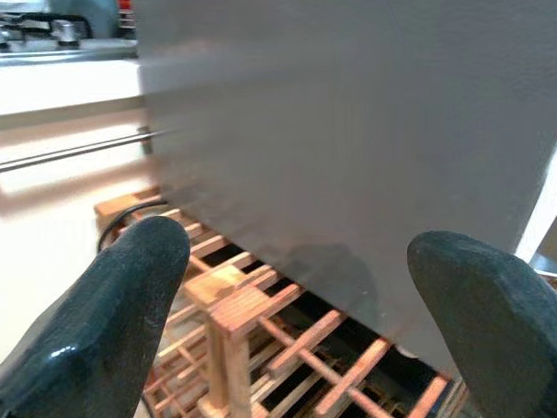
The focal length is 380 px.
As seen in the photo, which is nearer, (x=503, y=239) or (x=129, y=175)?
(x=503, y=239)

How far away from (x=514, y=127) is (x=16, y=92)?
0.429m

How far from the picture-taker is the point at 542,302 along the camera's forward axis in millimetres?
63

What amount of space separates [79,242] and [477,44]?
485 mm

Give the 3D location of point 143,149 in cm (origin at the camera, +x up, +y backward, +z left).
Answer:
(7.9, -49.7, 18.0)

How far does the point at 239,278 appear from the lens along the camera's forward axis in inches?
14.20

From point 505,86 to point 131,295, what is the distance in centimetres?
19.5

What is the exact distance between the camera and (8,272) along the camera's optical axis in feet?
1.428

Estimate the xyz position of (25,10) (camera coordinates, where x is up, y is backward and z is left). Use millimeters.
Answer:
(348, -646, 444)

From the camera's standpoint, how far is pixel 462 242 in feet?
0.280

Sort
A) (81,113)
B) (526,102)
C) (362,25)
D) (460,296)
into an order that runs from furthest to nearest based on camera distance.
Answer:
(81,113)
(362,25)
(526,102)
(460,296)

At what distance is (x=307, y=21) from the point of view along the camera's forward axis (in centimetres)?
24.7

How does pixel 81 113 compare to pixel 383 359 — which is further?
pixel 81 113

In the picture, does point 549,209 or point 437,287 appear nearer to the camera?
point 437,287

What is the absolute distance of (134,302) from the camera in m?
0.067

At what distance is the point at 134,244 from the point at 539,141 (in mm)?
191

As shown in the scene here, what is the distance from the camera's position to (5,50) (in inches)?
16.42

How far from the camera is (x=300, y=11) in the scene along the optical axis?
0.248m

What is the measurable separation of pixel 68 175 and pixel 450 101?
0.418 meters

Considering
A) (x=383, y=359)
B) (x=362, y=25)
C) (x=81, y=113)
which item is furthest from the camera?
(x=81, y=113)

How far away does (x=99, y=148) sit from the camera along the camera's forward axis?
45.5cm

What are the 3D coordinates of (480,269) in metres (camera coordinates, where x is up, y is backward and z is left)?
(-0.012, -0.074, -0.040)

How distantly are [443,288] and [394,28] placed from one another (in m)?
0.174
